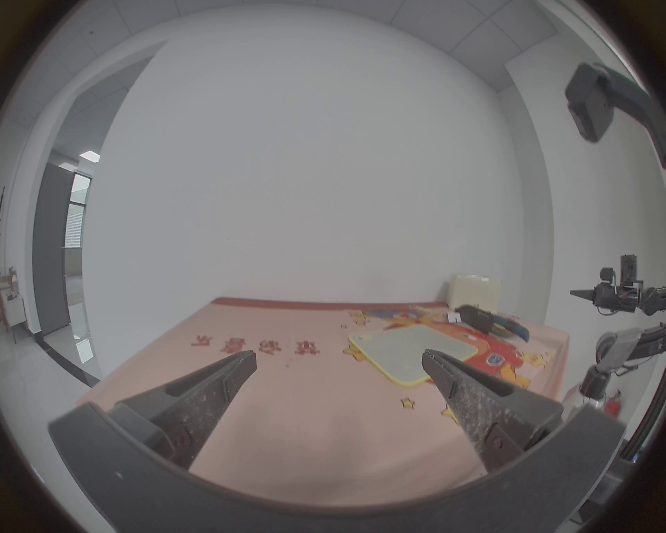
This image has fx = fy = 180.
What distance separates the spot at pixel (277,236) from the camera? 64.7 cm, roughly.
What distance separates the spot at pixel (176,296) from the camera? 53.9 cm, roughly.
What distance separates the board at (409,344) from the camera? 36.7 cm, roughly.
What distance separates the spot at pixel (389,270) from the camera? 80.3 cm, roughly.
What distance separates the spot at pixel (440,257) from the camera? 89.5 cm, roughly.
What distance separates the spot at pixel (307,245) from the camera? 68.4 cm, roughly.
